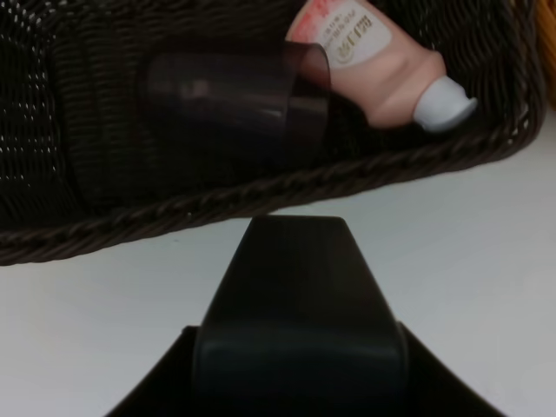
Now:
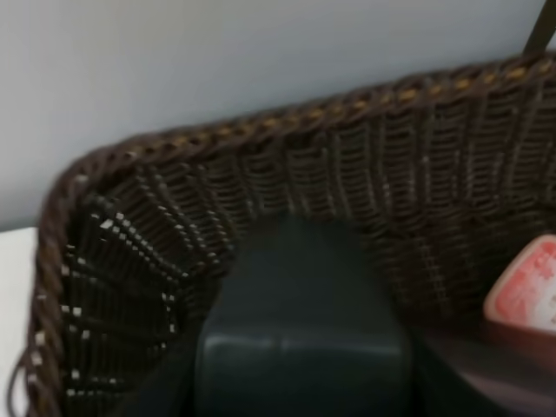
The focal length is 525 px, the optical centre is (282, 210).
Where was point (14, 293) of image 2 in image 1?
out of view
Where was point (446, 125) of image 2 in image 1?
out of view
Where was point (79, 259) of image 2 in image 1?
out of view
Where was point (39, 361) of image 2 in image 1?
out of view
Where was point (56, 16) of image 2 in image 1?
out of view
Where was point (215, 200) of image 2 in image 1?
out of view
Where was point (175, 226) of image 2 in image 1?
out of view
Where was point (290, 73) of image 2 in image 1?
out of view
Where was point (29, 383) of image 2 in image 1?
out of view
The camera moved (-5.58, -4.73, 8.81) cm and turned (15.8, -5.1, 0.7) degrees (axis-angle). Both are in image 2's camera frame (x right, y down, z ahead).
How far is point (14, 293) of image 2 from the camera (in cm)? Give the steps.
Same point in image 1: out of view, so can't triangulate
Depth ≈ 28.5 cm
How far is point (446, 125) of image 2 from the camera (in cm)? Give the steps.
Same point in image 1: out of view, so can't triangulate
Depth ≈ 23.8 cm
